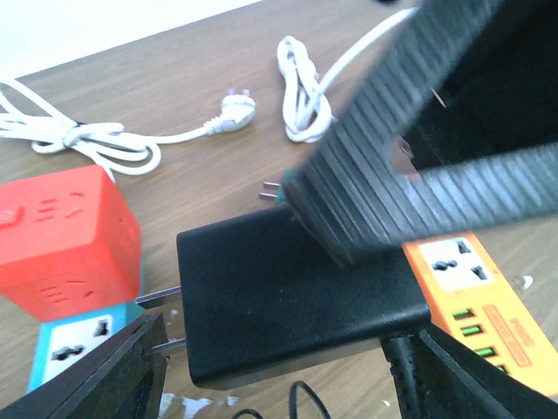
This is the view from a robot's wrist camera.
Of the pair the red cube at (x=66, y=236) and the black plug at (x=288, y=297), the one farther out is the red cube.
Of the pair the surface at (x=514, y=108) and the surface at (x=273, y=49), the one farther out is the surface at (x=273, y=49).
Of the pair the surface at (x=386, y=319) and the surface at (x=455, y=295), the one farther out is the surface at (x=455, y=295).
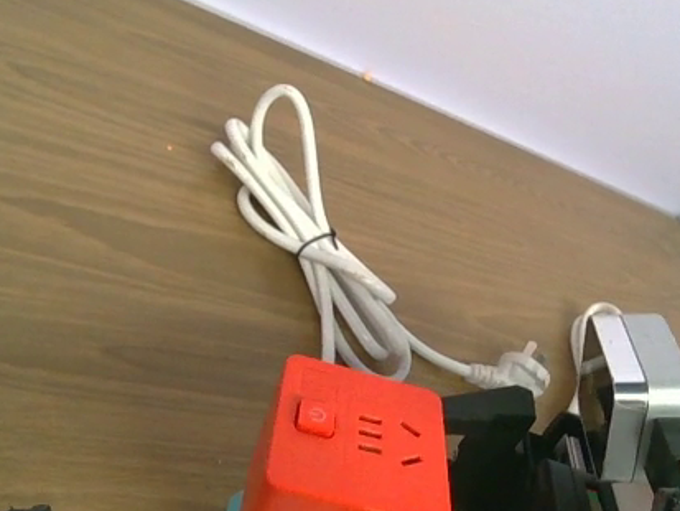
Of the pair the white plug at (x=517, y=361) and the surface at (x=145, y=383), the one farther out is the white plug at (x=517, y=361).
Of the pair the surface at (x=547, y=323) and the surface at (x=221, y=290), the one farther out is the surface at (x=547, y=323).
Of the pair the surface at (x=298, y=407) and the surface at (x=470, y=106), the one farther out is the surface at (x=470, y=106).
